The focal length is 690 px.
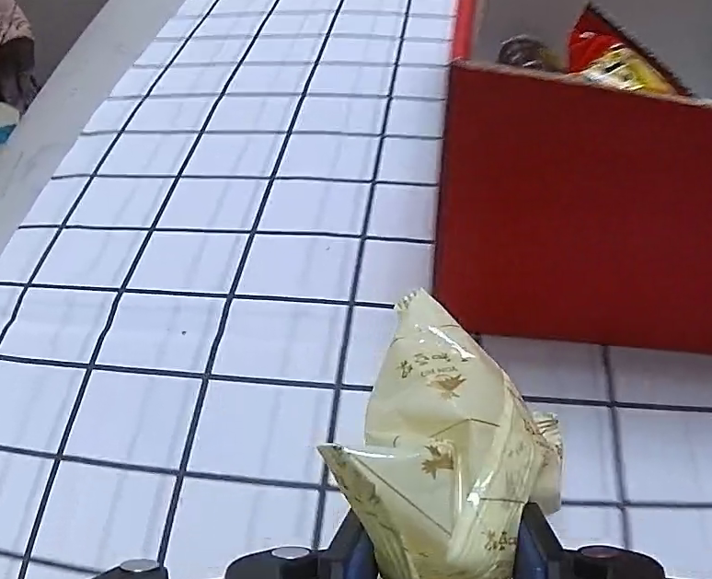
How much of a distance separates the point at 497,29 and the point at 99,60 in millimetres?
258

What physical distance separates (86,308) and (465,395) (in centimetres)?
18.3

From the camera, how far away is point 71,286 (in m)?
0.277

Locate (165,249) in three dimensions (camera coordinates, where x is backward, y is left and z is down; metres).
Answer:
(-0.289, 0.082, -0.018)

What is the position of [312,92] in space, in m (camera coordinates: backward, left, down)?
(-0.374, 0.026, -0.110)

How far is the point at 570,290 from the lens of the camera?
22.4 cm

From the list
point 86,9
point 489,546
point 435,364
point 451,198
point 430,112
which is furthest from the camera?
point 86,9

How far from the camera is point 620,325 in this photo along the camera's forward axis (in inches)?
9.17

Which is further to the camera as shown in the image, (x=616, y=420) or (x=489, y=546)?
(x=616, y=420)

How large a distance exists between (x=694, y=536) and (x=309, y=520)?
0.122 meters

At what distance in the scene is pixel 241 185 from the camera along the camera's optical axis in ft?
1.039

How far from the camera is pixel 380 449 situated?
12.8 centimetres

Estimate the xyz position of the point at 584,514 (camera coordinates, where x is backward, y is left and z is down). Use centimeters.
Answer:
(-19.8, -7.0, 6.9)

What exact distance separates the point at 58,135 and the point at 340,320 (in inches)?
8.69

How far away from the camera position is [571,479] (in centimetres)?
20.6

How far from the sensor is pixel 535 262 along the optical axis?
8.56 inches

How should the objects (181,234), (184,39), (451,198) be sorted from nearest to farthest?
1. (451,198)
2. (181,234)
3. (184,39)

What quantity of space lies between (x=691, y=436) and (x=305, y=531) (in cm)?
13.4

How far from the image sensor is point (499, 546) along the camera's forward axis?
125 millimetres

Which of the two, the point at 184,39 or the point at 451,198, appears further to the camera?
the point at 184,39

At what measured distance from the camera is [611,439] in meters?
0.215

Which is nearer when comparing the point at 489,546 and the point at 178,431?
the point at 489,546

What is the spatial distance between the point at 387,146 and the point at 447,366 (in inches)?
7.99
